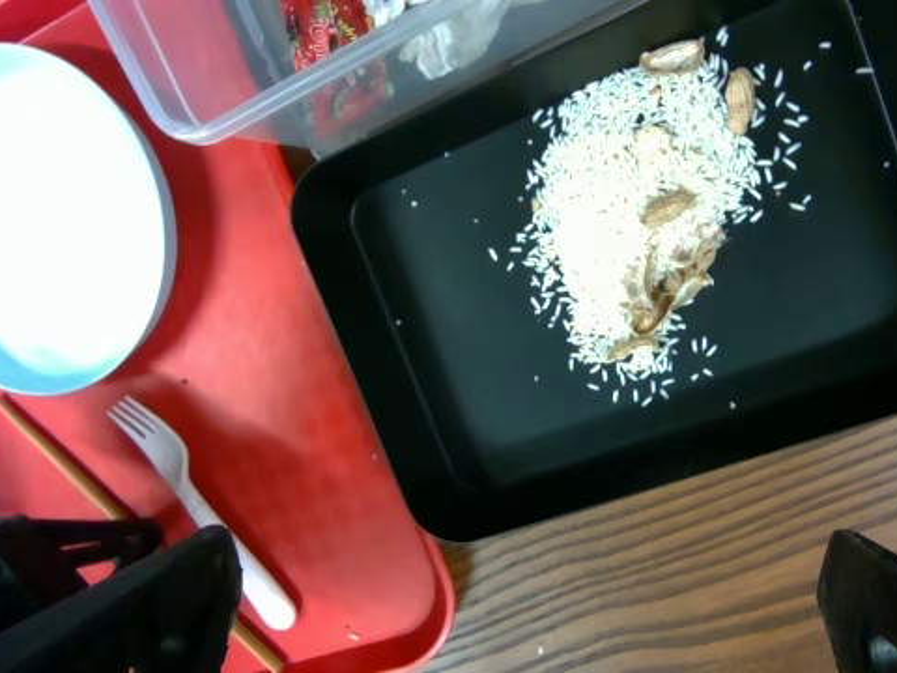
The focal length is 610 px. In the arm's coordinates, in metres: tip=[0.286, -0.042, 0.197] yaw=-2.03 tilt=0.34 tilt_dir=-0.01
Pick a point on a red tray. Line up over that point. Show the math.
Red tray: pixel (238, 371)
Spot straight below the gripper: (595, 355)
Offset right in the picture ~ -0.196 m
Offset up in the picture ~ -0.015 m
Picture right, in the arm's axes = (cos(yaw), sin(yaw)) = (cos(-2.03), sin(-2.03)) = (-0.443, -0.896)
Picture up, in the arm's axes = (-sin(yaw), cos(yaw)) = (0.896, -0.443)
Move = offset right * picture right + offset up * picture up = -0.196 * (-0.443, -0.896) + (-0.015) * (0.896, -0.443) = (0.073, 0.182) m
New position = tip + move = (0.286, -0.042) + (0.073, 0.182) = (0.359, 0.140) m
Distance to move = sqrt(0.073**2 + 0.182**2) = 0.196 m
Lined up before the move (within 0.02 m)? 0.196 >= 0.02, so no
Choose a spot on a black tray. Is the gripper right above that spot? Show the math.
Black tray: pixel (868, 318)
Spot straight below the gripper: (595, 355)
Offset right in the picture ~ 0.122 m
Offset up in the picture ~ 0.020 m
Picture right, in the arm's axes = (cos(yaw), sin(yaw)) = (cos(-2.03), sin(-2.03)) = (-0.443, -0.896)
Picture up, in the arm's axes = (-sin(yaw), cos(yaw)) = (0.896, -0.443)
Move = offset right * picture right + offset up * picture up = 0.122 * (-0.443, -0.896) + 0.020 * (0.896, -0.443) = (-0.036, -0.118) m
New position = tip + move = (0.286, -0.042) + (-0.036, -0.118) = (0.250, -0.160) m
Distance to move = sqrt((-0.036)**2 + (-0.118)**2) = 0.123 m
Lined up (within 0.02 m)? 0.123 >= 0.02, so no
